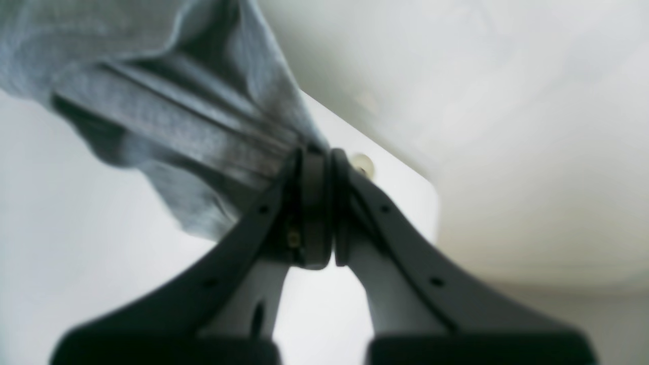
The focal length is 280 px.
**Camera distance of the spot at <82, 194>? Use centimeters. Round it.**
34 cm

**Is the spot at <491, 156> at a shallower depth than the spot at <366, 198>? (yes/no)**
no

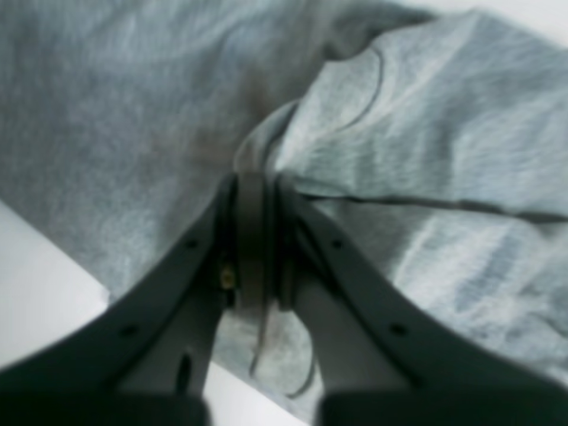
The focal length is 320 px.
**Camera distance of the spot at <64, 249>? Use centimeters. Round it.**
19 cm

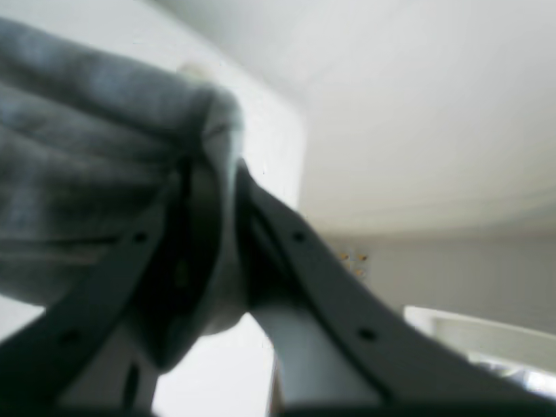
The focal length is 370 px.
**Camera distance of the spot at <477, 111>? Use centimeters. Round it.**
72 cm

